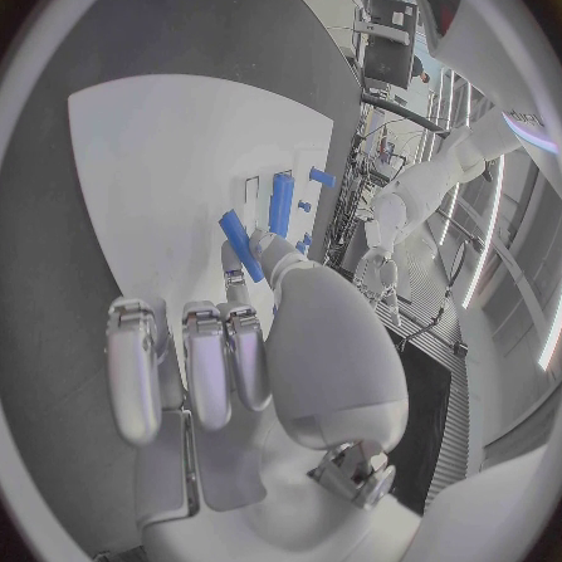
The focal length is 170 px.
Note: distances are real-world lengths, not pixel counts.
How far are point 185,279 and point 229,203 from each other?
0.067 m

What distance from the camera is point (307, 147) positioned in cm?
23.2

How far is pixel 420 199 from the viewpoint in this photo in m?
0.308

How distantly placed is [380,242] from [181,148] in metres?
0.392

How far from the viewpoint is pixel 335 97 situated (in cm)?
25.7

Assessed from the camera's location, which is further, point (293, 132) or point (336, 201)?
point (336, 201)

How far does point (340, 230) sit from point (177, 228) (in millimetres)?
824

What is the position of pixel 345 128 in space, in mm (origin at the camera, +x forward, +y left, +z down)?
(386, -181, -344)

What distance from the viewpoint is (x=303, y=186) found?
0.266 meters

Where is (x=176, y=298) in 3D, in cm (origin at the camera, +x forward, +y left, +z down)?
(12.9, 8.9, 1.2)

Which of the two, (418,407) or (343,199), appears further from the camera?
(418,407)

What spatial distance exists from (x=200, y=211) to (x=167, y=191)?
0.032 metres

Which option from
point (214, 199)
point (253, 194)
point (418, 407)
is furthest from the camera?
point (418, 407)

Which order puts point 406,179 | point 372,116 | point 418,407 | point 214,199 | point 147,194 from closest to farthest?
point 147,194
point 214,199
point 406,179
point 372,116
point 418,407

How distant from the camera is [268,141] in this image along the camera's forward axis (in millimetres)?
156

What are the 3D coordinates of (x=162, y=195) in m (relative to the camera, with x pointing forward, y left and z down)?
(0.088, 0.076, -0.044)

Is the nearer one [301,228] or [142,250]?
[142,250]

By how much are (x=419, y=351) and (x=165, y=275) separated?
1637mm

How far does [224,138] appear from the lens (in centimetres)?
11.2

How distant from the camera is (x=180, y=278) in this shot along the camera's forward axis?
0.126 meters

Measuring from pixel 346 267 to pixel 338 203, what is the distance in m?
0.295

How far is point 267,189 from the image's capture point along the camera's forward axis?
0.184 meters

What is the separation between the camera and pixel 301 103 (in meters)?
0.178
